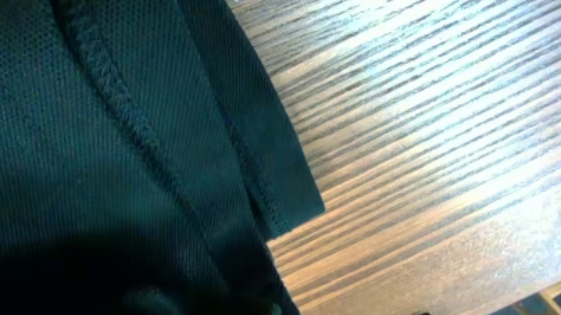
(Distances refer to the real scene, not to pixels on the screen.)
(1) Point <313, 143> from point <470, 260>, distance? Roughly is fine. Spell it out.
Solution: Sixteen centimetres
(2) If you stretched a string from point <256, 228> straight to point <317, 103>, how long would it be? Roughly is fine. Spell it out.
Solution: Five centimetres
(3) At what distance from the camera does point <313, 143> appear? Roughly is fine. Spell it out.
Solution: Sixteen centimetres
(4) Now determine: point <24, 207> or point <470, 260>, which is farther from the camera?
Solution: Point <470, 260>
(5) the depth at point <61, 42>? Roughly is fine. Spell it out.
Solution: Ten centimetres
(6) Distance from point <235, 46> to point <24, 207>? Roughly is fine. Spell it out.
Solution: Seven centimetres
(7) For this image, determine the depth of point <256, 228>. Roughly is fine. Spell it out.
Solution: Sixteen centimetres
